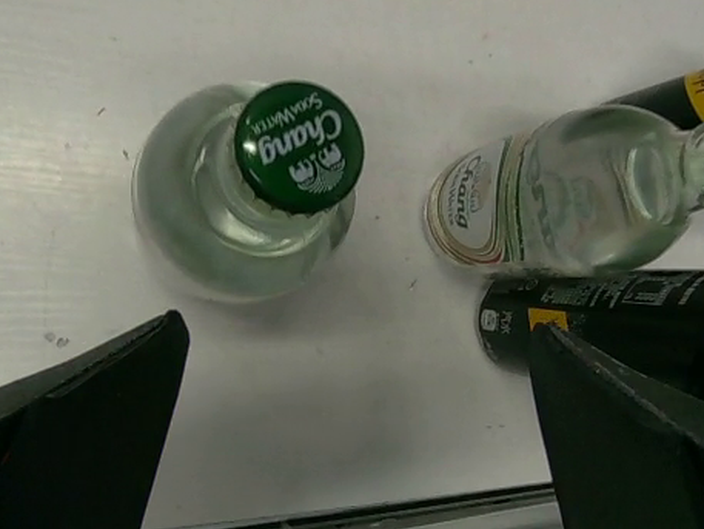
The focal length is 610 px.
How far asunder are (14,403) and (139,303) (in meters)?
0.18

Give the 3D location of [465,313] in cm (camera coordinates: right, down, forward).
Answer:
(6.1, 2.6, 31.9)

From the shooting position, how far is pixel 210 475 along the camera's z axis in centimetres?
27.2

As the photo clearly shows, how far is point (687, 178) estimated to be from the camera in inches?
6.87

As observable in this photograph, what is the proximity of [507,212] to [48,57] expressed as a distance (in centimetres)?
20.1

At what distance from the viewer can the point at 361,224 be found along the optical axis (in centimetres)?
30.1

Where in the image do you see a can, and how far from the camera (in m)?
(660, 327), 0.204 m

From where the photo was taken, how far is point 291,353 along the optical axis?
28.7cm

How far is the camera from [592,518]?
105mm

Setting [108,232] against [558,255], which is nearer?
[558,255]

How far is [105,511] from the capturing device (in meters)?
0.11

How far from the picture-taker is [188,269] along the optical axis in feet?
0.51

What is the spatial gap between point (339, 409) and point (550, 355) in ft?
0.58

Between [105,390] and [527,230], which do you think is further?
[527,230]

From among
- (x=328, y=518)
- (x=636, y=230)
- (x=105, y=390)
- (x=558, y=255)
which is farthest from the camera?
(x=328, y=518)

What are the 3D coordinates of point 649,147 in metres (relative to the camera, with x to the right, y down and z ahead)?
(0.096, -0.038, 0.188)

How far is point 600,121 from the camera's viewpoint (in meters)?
0.20

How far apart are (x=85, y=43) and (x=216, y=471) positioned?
0.20 metres
